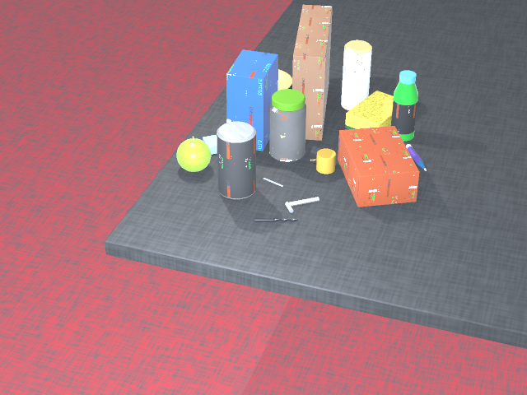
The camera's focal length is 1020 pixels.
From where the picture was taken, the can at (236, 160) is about 1.7 metres away.
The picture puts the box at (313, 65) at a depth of 1.8 metres.
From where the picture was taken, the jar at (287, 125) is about 1.8 metres away.
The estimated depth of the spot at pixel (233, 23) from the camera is 3.9 metres.
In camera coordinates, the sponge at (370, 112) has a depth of 1.9 metres.
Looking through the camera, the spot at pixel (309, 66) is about 1.8 metres away.
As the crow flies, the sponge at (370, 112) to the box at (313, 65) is 0.2 metres.
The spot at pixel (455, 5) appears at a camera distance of 2.4 metres.
